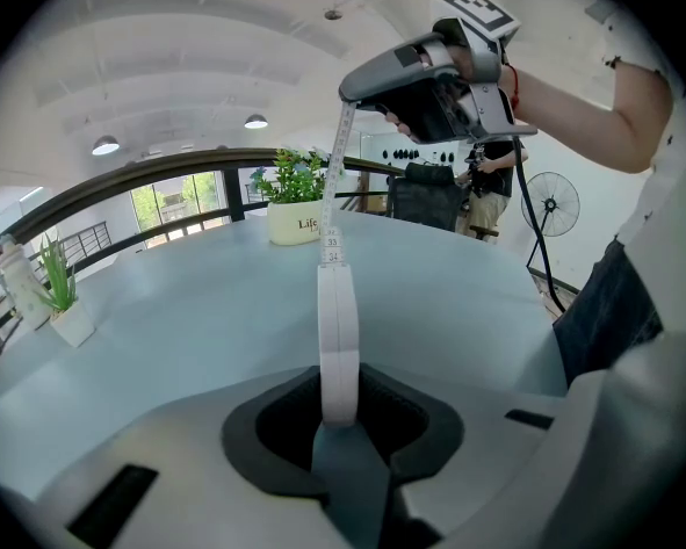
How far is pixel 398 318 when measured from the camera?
15.8 centimetres

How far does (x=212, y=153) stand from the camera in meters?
0.461

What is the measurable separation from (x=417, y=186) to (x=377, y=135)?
465.6 centimetres

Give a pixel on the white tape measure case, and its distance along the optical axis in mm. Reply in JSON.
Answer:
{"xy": [338, 332], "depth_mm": 95}

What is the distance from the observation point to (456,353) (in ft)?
0.393

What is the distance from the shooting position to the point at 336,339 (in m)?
0.094

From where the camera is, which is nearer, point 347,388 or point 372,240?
point 347,388

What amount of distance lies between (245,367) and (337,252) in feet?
0.347

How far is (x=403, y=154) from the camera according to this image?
4279mm

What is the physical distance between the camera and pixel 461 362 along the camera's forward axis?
112mm

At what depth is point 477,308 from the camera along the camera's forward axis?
6.70 inches

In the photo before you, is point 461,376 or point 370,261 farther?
point 370,261

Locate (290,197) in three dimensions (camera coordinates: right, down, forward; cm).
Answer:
(-9.5, -14.2, 30.2)

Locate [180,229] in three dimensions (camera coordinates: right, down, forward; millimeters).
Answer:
(-580, -170, 484)

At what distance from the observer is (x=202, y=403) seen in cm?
7.7

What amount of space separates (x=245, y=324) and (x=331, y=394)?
106 millimetres

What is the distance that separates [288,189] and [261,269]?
0.159m

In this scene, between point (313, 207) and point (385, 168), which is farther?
point (385, 168)
